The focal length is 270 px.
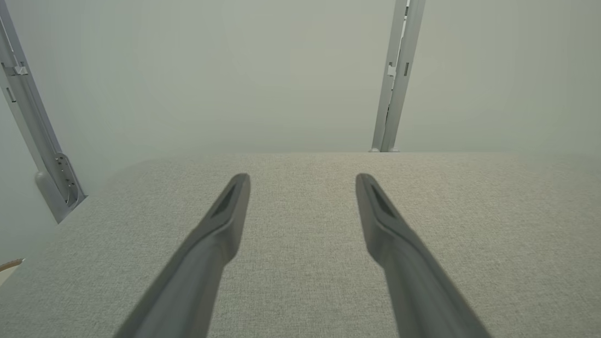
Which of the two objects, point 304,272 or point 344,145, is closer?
point 304,272

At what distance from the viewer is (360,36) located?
68.9 centimetres

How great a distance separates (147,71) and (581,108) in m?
1.280

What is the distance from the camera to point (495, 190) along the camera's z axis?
413 millimetres

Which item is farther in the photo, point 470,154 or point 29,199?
point 29,199

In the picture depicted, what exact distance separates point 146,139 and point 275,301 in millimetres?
729

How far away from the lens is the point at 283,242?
0.310 meters

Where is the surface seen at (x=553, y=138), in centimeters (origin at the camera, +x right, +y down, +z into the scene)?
(81.8, -9.8, 85.3)

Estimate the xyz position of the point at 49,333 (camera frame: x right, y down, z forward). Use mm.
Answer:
(-222, 146, 218)

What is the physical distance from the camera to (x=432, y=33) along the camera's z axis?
69.5 centimetres

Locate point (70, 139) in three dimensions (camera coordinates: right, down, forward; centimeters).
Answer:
(-70.1, -9.0, 77.3)

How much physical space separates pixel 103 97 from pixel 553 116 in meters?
1.340

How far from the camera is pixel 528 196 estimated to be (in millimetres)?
401

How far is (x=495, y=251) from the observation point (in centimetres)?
30.5

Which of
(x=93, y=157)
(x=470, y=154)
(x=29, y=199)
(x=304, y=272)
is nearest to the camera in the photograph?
(x=304, y=272)

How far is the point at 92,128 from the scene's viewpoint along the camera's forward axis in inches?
29.95

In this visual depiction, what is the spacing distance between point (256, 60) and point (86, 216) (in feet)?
1.724

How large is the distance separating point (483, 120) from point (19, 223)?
4.276 ft

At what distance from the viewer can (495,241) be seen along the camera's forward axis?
316 millimetres

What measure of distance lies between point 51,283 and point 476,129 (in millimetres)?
1020

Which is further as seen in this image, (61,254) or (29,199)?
(29,199)

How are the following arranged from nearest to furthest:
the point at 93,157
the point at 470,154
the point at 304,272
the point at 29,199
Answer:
the point at 304,272 → the point at 470,154 → the point at 29,199 → the point at 93,157

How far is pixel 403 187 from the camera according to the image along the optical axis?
0.414 metres
